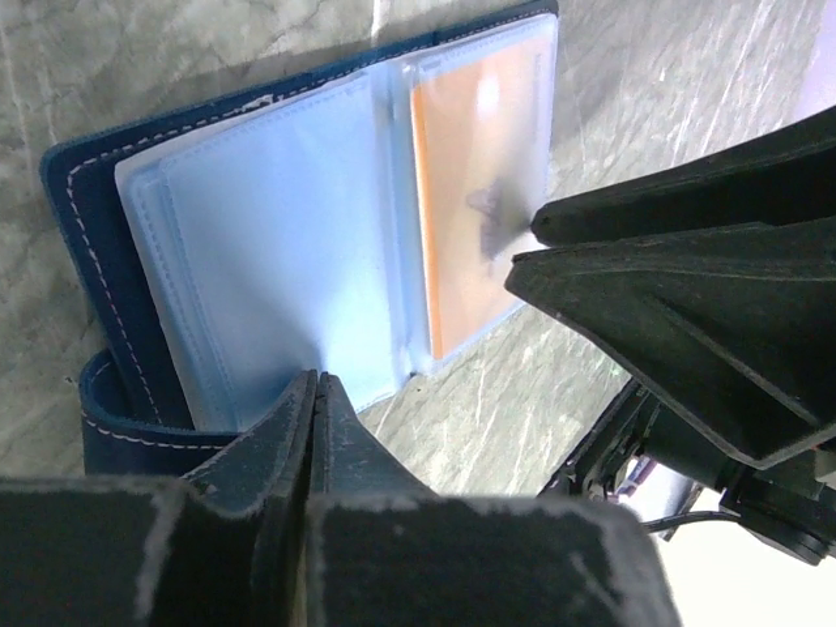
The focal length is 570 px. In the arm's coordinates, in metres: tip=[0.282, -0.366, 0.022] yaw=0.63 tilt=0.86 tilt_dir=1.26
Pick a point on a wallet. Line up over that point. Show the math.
Wallet: pixel (295, 218)
Where the gripper would land: (295, 369)
Gap right in the picture ≈ -0.009 m
Gap up in the picture ≈ 0.046 m
Picture right, in the arm's axes = (cos(yaw), sin(yaw)) = (cos(0.63), sin(0.63)) = (0.808, 0.589)
Picture up, in the arm's axes = (-sin(yaw), cos(yaw)) = (-0.589, 0.808)
Move = gap right × picture right + gap up × picture up = -0.009 × (0.808, 0.589) + 0.046 × (-0.589, 0.808) = (-0.034, 0.032) m
New position = tip + move = (0.282, -0.366) + (-0.034, 0.032) = (0.248, -0.334) m
Length of the move = √((-0.034)² + 0.032²) = 0.047 m
Lined up before moving (within 0.02 m)? 0.047 ≥ 0.02, so no
